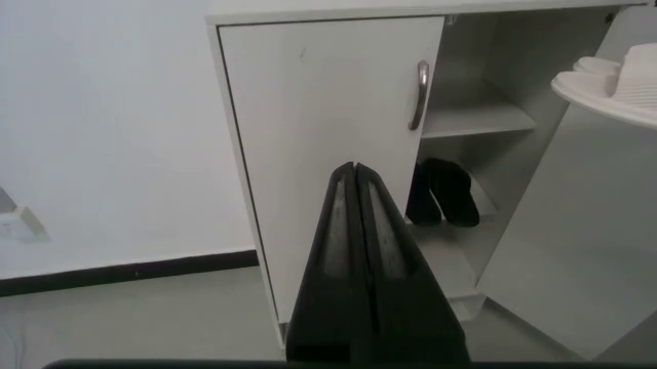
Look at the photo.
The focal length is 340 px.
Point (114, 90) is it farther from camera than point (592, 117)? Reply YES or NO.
YES
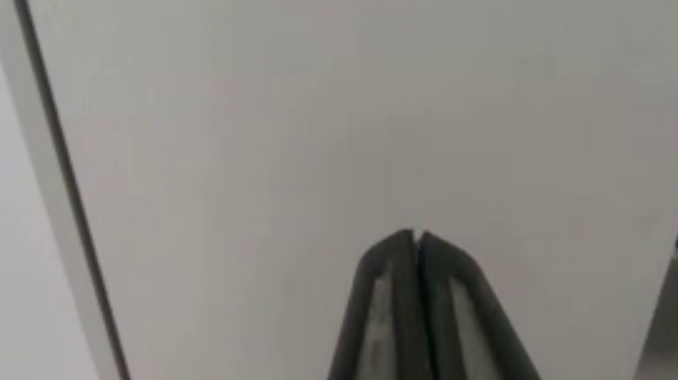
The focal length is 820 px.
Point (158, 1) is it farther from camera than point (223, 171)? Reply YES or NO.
NO
